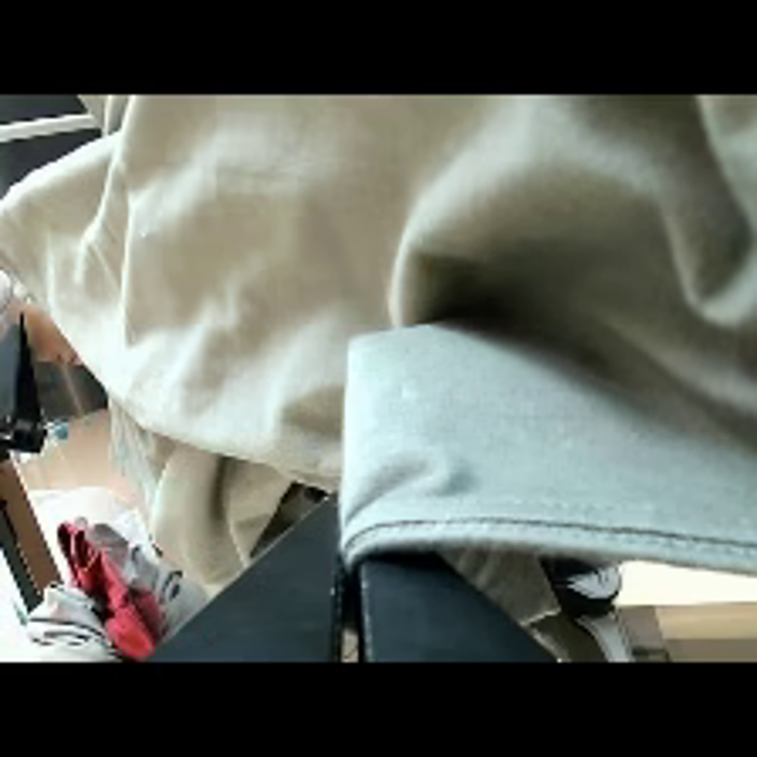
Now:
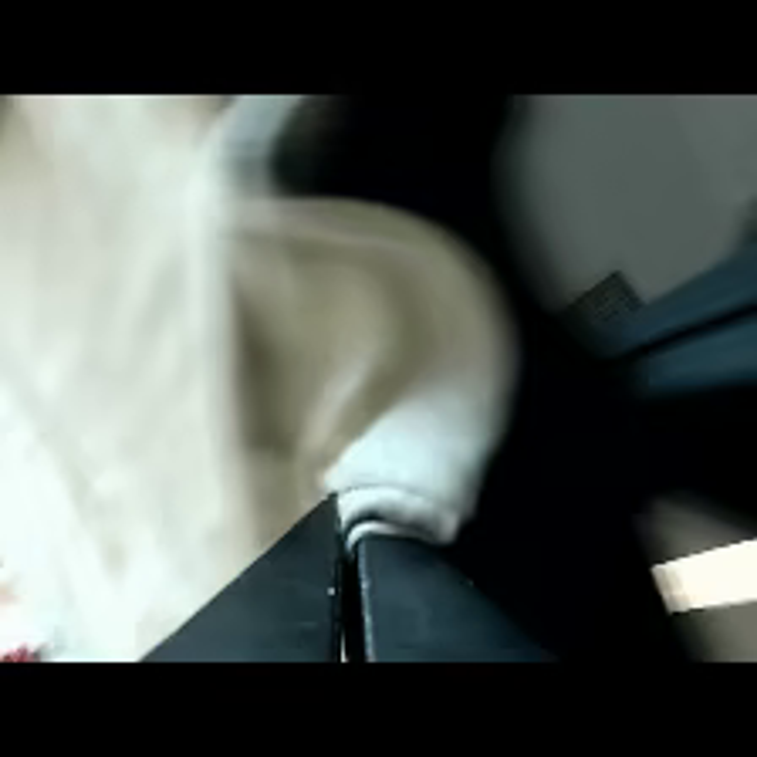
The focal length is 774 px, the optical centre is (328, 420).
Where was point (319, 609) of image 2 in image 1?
on the gripper
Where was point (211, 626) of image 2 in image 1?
on the gripper
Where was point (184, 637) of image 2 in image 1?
on the gripper
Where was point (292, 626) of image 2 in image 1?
on the gripper
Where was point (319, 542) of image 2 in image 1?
on the gripper
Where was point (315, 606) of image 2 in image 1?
on the gripper
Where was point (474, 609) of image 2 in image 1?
on the gripper
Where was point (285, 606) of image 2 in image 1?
on the gripper
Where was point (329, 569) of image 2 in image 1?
on the gripper
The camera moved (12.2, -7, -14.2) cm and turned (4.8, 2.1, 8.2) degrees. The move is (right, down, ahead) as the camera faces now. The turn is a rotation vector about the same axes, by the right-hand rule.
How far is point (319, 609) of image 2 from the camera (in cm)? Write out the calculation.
In image 1: it moves with the camera, so can't triangulate
Depth ≈ 11.4 cm
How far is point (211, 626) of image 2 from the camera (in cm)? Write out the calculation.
In image 1: it moves with the camera, so can't triangulate
Depth ≈ 10.7 cm
